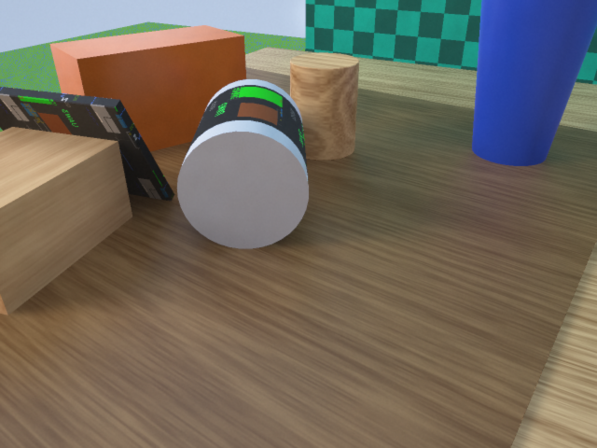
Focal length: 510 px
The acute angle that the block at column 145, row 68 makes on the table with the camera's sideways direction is 38 degrees.
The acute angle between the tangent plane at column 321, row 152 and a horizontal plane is 90 degrees.
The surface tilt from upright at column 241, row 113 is 89 degrees.
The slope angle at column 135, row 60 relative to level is 90 degrees.
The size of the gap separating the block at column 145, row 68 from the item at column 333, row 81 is 5.1 cm.
